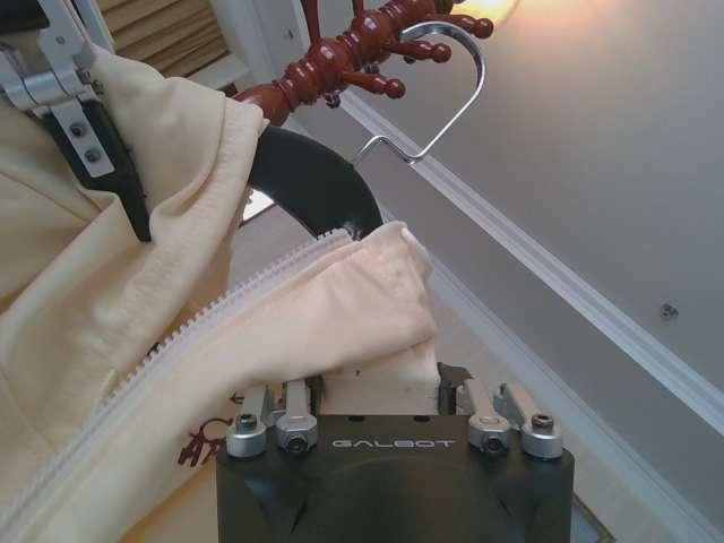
[INFO] pixel column 704, row 312 vs pixel column 329, row 80 nearer: Pixel column 329, row 80
[INFO] lens-to-pixel column 657, row 462 distance: 289 cm
[INFO] pixel column 614, row 240 camera range: 225 cm
[INFO] viewer distance to pixel column 442, row 233: 360 cm
[INFO] pixel column 197, row 44 depth estimate: 446 cm
[INFO] pixel column 565, row 247 depth from viewpoint: 262 cm
